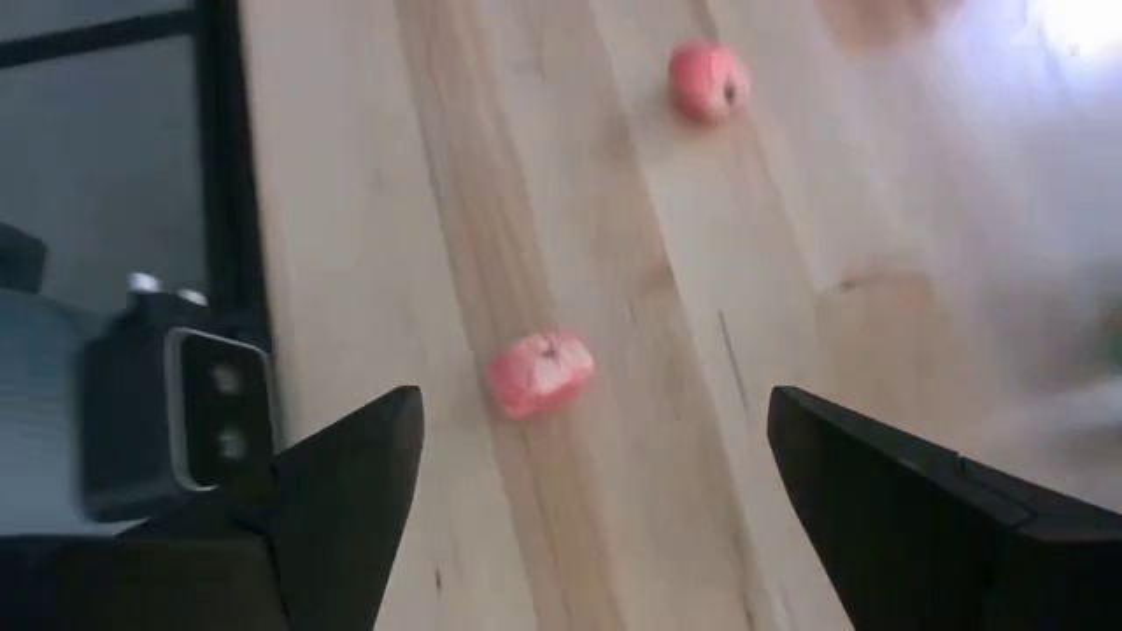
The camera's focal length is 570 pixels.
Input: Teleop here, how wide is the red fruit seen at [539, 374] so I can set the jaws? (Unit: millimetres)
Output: The red fruit seen at [539, 374] has a width of 32 millimeters.
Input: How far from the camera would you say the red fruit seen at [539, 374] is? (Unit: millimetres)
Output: The red fruit seen at [539, 374] is at a depth of 174 millimeters.
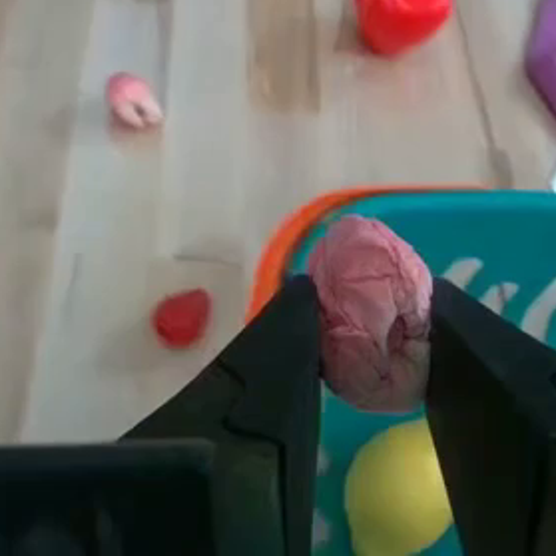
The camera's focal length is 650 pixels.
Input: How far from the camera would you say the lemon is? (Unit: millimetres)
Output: The lemon is at a depth of 243 millimeters.
